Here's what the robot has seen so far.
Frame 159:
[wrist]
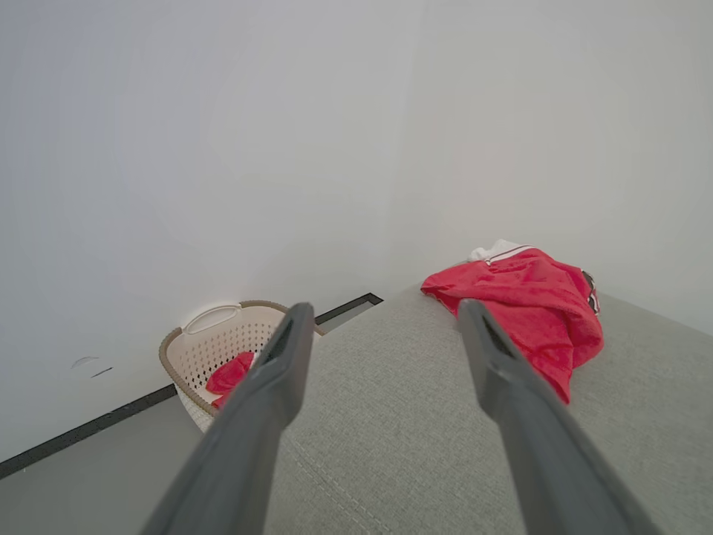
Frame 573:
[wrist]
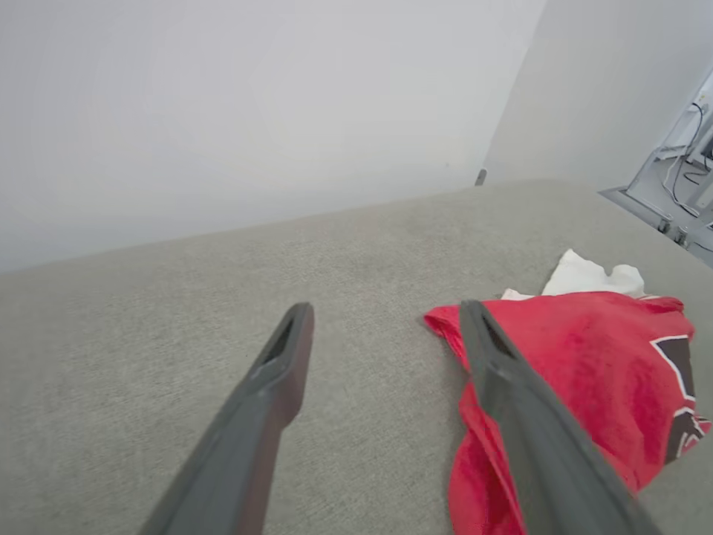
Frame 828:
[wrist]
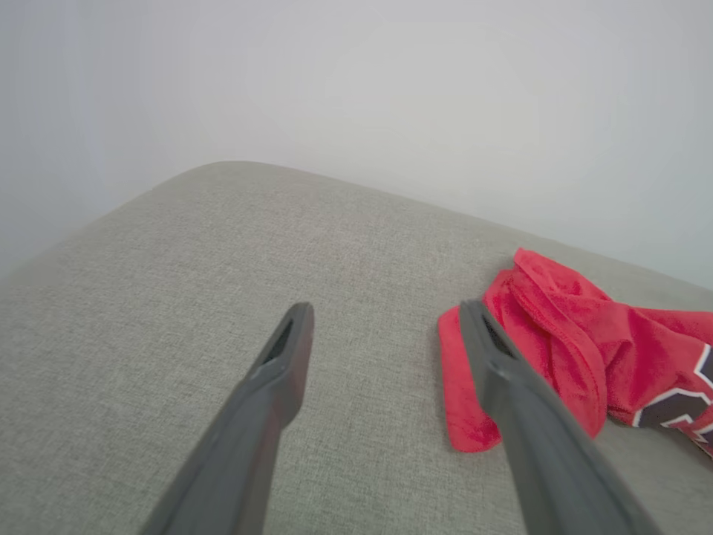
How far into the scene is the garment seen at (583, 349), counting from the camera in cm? 20.7
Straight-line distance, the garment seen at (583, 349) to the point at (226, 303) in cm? 23.7
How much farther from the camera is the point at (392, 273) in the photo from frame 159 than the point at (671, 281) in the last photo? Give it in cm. 59.9
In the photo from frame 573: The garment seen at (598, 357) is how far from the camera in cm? 23.0
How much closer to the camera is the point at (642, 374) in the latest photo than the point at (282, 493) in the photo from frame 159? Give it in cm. 5.7
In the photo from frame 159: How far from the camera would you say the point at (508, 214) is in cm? 74.3
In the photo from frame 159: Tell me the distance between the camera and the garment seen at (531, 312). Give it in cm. 32.5
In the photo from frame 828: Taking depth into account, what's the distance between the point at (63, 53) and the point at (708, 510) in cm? 95.0
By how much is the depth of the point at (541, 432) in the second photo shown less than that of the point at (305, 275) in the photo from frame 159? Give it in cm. 80.9
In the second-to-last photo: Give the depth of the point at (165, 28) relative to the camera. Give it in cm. 36.1
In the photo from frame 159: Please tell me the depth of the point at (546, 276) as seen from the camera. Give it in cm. 34.9
